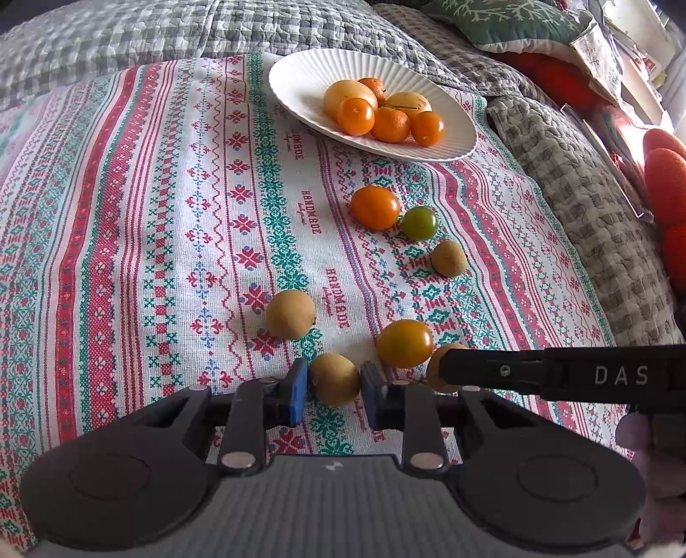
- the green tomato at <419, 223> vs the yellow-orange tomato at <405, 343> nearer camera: The yellow-orange tomato.
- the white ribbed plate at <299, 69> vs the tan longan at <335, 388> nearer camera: The tan longan.
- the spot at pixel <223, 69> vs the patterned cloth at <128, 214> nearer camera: The patterned cloth at <128, 214>.
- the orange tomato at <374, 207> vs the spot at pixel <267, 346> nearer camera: The spot at pixel <267, 346>.
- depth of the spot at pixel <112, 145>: 19.8 cm.
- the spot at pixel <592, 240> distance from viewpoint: 28.5 cm.
